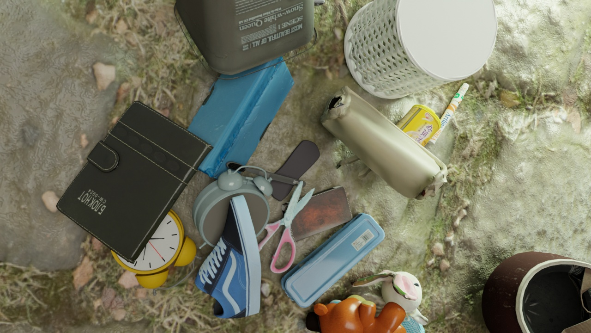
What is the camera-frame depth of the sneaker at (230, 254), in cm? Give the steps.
Edges: (236, 196), (235, 318)
Physical span across the view ≈ 19.0 cm
Span in pixels = √((236 − 235)² + (318 − 196)²) = 122 px
Focal length ≈ 420 px
Depth = focal length × physical span ÷ span in pixels = 420 × 19.0 ÷ 122 = 65.4 cm
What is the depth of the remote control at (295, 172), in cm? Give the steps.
Edges: (315, 143), (271, 196)
Physical span across the view ≈ 12.3 cm
Span in pixels = √((315 − 271)² + (196 − 143)²) = 69 px
Depth = focal length × physical span ÷ span in pixels = 420 × 12.3 ÷ 69 = 74.9 cm
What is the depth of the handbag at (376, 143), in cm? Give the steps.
Edges: (325, 109), (435, 195)
Physical span across the view ≈ 22.9 cm
Span in pixels = √((435 − 325)² + (195 − 109)²) = 140 px
Depth = focal length × physical span ÷ span in pixels = 420 × 22.9 ÷ 140 = 68.7 cm
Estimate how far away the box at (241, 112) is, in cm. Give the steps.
Edges: (281, 62), (212, 177)
Physical span across the view ≈ 23.0 cm
Span in pixels = √((281 − 212)² + (177 − 62)²) = 134 px
Depth = focal length × physical span ÷ span in pixels = 420 × 23.0 ÷ 134 = 72.1 cm
